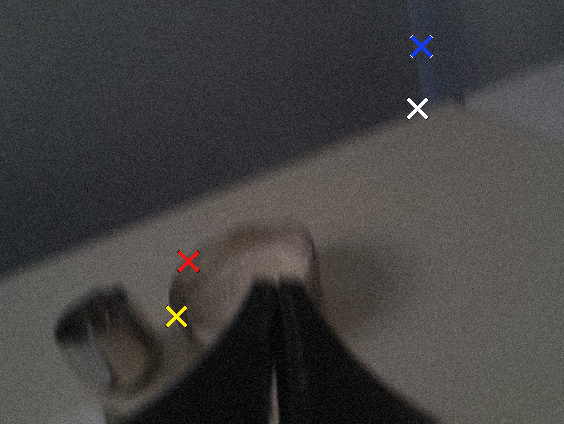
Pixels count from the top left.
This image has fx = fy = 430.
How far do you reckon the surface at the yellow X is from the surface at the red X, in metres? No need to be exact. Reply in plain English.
~0.07 meters
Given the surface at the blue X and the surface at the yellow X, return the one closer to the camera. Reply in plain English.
The surface at the yellow X is closer to the camera.
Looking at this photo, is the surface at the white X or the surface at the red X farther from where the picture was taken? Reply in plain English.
I'd go with the surface at the white X.
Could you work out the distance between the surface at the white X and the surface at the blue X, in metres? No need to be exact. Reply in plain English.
Best guess: 0.13 meters.
